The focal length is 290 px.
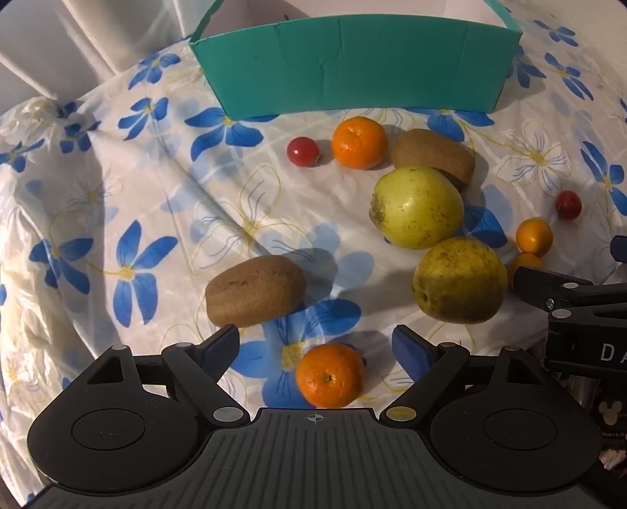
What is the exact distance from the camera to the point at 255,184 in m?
0.250

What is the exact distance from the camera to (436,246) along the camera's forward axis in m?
0.172

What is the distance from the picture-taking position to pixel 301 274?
7.84 inches

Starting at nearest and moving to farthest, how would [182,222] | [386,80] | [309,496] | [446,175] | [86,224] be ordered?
1. [309,496]
2. [446,175]
3. [386,80]
4. [182,222]
5. [86,224]

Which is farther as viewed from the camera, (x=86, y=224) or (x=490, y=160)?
(x=86, y=224)

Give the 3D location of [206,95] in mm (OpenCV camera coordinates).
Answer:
(-131, -199, 301)

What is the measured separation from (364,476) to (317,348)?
0.456ft

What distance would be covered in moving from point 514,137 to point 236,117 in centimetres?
29.0

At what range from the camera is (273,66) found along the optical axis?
20.9 cm

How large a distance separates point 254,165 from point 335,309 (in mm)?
150

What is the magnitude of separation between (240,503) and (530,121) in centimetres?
37.4

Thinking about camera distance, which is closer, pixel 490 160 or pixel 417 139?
pixel 417 139

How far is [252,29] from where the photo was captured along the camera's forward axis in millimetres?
171

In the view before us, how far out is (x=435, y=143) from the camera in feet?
0.644

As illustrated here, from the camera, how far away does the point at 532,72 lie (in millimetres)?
253

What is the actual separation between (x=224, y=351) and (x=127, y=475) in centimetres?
7.9

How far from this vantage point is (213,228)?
0.241 m

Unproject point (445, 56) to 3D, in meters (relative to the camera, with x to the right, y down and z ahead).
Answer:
(0.109, -0.167, 0.181)

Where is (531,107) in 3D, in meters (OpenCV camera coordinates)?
(0.253, -0.176, 0.236)

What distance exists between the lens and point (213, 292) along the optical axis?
194 millimetres

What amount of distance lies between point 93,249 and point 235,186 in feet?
0.615

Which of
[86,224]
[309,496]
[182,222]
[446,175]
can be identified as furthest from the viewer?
[86,224]

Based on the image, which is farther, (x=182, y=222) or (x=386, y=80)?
(x=182, y=222)
